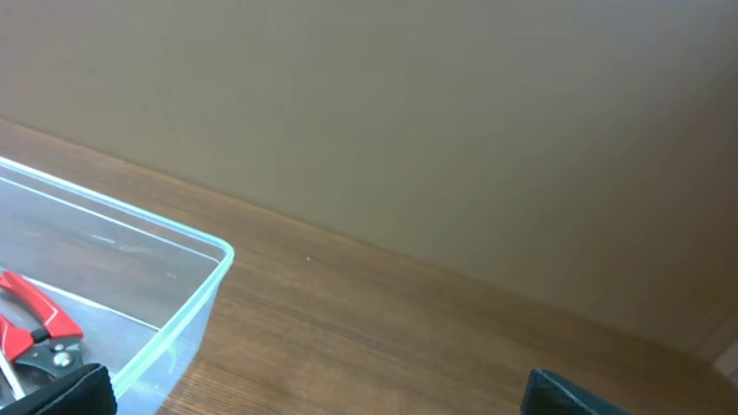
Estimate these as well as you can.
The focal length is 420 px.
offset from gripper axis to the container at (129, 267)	15.5 centimeters left / 9.8 centimeters down.
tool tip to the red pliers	27.6 centimeters.
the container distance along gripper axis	22.9 centimeters.
